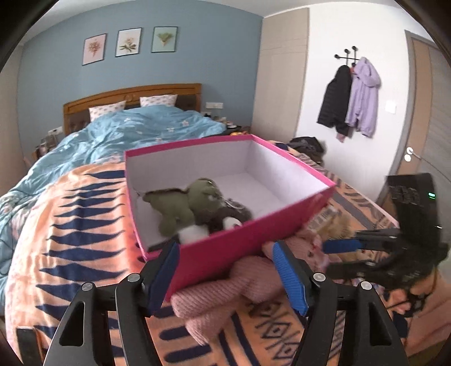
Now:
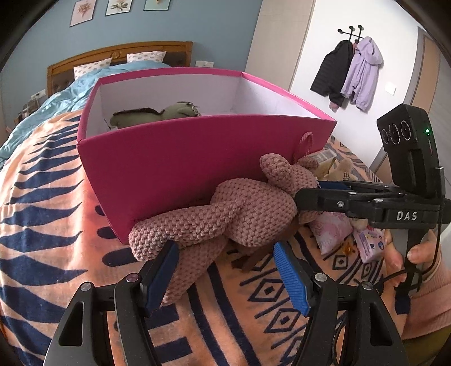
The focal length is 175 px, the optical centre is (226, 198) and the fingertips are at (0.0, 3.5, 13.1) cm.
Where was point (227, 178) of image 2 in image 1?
[242, 256]
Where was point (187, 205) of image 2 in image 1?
[214, 278]
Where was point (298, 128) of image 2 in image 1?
[304, 205]
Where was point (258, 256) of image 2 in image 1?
[267, 304]
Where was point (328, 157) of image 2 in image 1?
[328, 217]
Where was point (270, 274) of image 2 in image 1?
[277, 319]
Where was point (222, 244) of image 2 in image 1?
[240, 300]
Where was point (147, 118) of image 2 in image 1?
[176, 198]
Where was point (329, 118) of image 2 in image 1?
[331, 183]
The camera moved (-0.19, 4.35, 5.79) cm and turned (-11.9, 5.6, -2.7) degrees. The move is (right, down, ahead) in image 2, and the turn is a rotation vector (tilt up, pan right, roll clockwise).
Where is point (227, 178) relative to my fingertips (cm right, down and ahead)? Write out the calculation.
In image 1: (242, 256)
Lens distortion: too large to triangulate
Estimated depth ≈ 14.7 cm
Right of the camera = (x − centre x) × depth / focal length = (227 − 226) × 14.7 / 175 = 0.1 cm
Down from the camera = (y − centre y) × depth / focal length = (178 − 198) × 14.7 / 175 = -1.7 cm
From the fingertips = (right, down, depth) − fingertips = (0.1, -1.7, 14.7) − (0.0, 3.5, 13.1) = (0.1, -5.2, 1.6) cm
Between the fingers? no
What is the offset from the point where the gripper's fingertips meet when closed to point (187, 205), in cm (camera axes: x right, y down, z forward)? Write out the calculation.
In image 1: (214, 278)
Lens distortion: too large to triangulate
Estimated depth ≈ 14.3 cm
Right of the camera = (x − centre x) × depth / focal length = (187 − 226) × 14.3 / 175 = -3.2 cm
Down from the camera = (y − centre y) × depth / focal length = (205 − 198) × 14.3 / 175 = 0.6 cm
From the fingertips = (right, down, depth) − fingertips = (-3.2, 0.6, 14.3) − (0.0, 3.5, 13.1) = (-3.2, -2.9, 1.2) cm
Between the fingers? no
